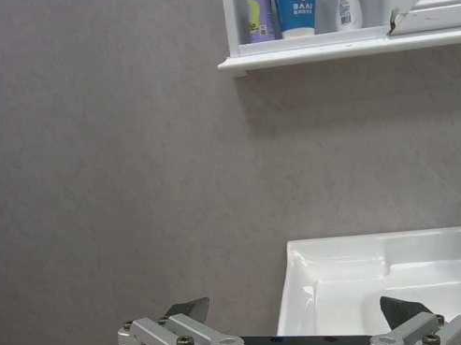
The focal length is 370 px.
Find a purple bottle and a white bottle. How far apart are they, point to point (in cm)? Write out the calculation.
Purple bottle: pixel (261, 25), depth ≈ 64.3 cm
White bottle: pixel (348, 18), depth ≈ 64.9 cm
Gap in the image plane ≈ 15.5 cm
Depth gap = 64.9 − 64.3 = 0.6 cm
Distance = √(gap in the image plane² + depth gap²) = √(15.5² + 0.6²) = 15.5 cm
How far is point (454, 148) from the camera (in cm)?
76.7
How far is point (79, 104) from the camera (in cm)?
80.8
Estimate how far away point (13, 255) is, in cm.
93.6
